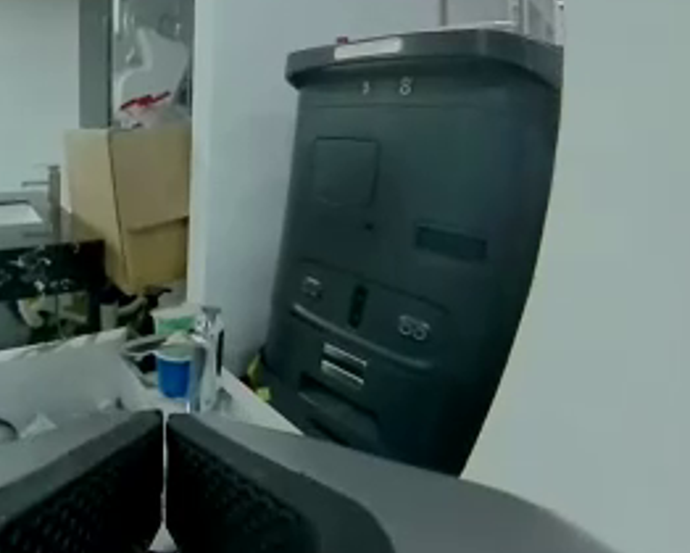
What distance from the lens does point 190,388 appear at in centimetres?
51.4

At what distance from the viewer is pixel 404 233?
0.73 metres

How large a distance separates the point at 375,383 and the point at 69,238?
2.713 feet

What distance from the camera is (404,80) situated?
0.66 metres

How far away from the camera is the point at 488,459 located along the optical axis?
34.9 centimetres

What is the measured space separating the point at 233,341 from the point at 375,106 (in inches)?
30.03

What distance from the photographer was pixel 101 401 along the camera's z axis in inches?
24.02

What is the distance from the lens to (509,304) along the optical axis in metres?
0.68

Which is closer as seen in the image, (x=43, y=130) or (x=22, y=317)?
(x=22, y=317)

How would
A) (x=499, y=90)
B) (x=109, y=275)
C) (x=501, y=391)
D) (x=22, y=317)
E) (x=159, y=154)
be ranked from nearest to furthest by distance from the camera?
(x=501, y=391) → (x=499, y=90) → (x=159, y=154) → (x=109, y=275) → (x=22, y=317)

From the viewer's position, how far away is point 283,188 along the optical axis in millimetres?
1110

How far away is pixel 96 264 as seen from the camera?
931mm

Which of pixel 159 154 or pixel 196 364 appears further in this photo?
pixel 159 154

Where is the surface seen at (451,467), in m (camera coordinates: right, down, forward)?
(0.216, 0.353, 0.782)

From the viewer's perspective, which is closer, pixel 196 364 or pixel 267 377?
pixel 196 364

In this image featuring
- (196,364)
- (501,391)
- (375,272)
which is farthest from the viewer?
(375,272)

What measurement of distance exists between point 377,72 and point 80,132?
83.4 centimetres

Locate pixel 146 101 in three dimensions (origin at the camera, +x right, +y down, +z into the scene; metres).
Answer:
(-0.662, -0.622, 1.194)

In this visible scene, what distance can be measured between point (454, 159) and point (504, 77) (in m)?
0.15

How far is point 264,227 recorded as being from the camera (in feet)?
3.61

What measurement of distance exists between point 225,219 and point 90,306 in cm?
47.4

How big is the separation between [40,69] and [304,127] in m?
2.80

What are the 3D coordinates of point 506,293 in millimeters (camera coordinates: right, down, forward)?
(256, 29, 674)
